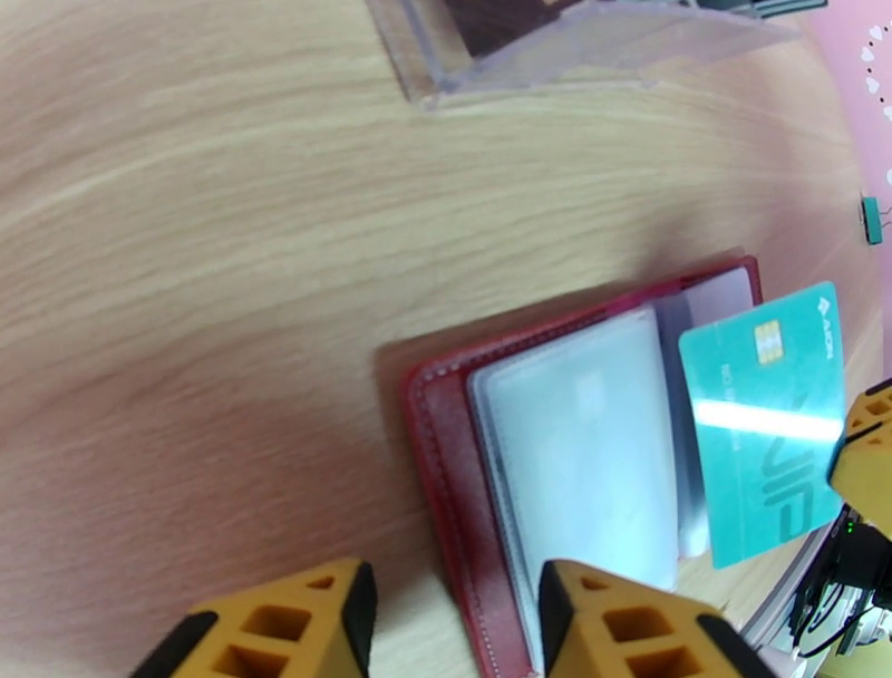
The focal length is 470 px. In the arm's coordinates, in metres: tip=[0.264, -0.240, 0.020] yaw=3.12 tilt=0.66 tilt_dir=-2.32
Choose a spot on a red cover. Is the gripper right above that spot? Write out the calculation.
Red cover: at (435, 394)
Where the gripper would land: (432, 555)
Gap right in the image ~ -0.002 m
Gap up in the image ~ 0.039 m
Image right, in the arm's axes = (cos(yaw), sin(yaw)) = (cos(3.12), sin(3.12)) = (-1.000, 0.022)
Image up, in the arm's axes = (-sin(yaw), cos(yaw)) = (-0.022, -1.000)
Move = gap right * image right + gap up * image up = -0.002 * (-1.000, 0.022) + 0.039 * (-0.022, -1.000) = (0.001, -0.039) m
Goal = tip + move = (0.264, -0.240) + (0.001, -0.039) = (0.265, -0.279) m
Distance to move = sqrt(0.001**2 + (-0.039)**2) = 0.039 m
Lined up (within 0.02 m)? 0.039 >= 0.02, so no
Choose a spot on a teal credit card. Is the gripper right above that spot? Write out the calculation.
Teal credit card: at (763, 368)
Where the gripper would land: (432, 555)
Gap right in the image ~ 0.082 m
Gap up in the image ~ 0.044 m
Image right, in the arm's axes = (cos(yaw), sin(yaw)) = (cos(3.12), sin(3.12)) = (-1.000, 0.022)
Image up, in the arm's axes = (-sin(yaw), cos(yaw)) = (-0.022, -1.000)
Move = gap right * image right + gap up * image up = 0.082 * (-1.000, 0.022) + 0.044 * (-0.022, -1.000) = (-0.083, -0.042) m
Goal = tip + move = (0.264, -0.240) + (-0.083, -0.042) = (0.181, -0.282) m
Distance to move = sqrt((-0.083)**2 + (-0.042)**2) = 0.093 m
Lined up (within 0.02 m)? 0.093 >= 0.02, so no
